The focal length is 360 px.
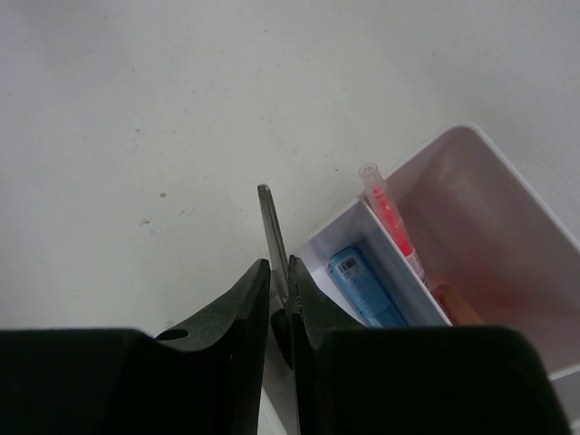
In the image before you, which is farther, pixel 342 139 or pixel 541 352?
pixel 342 139

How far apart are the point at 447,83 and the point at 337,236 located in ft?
0.56

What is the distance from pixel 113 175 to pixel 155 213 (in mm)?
58

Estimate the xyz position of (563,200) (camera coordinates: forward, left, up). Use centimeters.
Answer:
(24.5, -18.8, 1.3)

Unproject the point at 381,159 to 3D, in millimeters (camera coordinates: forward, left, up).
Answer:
(276, -69, 47)

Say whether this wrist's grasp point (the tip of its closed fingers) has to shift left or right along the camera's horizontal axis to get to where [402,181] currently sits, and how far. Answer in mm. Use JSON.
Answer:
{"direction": "right", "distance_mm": 58}

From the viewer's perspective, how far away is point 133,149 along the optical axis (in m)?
0.32

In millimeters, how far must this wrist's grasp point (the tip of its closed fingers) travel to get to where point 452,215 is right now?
101

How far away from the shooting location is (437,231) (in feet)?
0.82

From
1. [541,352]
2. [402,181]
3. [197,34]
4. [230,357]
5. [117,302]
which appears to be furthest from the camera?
[197,34]

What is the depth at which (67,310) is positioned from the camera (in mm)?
303

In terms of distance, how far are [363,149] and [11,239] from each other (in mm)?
329

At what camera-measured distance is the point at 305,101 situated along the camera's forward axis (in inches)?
11.75

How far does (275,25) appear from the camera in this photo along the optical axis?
32.0 centimetres

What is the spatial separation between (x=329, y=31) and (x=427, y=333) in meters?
0.33

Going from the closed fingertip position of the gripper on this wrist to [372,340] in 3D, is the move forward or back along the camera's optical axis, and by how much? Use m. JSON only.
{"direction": "back", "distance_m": 0.116}

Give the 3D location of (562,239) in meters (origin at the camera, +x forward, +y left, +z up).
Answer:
(0.125, -0.096, -0.007)

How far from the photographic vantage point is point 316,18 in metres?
0.31

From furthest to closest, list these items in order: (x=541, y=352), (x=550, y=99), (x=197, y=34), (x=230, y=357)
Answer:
(x=197, y=34) → (x=550, y=99) → (x=541, y=352) → (x=230, y=357)

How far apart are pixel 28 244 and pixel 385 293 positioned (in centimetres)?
31.7

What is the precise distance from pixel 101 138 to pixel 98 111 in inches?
1.13

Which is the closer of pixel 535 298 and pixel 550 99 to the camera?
pixel 535 298

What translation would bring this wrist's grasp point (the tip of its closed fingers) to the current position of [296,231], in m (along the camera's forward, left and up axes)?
(0.128, -0.009, 0.010)

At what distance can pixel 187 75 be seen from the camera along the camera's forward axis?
0.33 metres

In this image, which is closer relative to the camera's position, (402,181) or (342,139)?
(402,181)

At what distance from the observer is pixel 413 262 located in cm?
17.0

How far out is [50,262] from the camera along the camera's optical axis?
316 millimetres
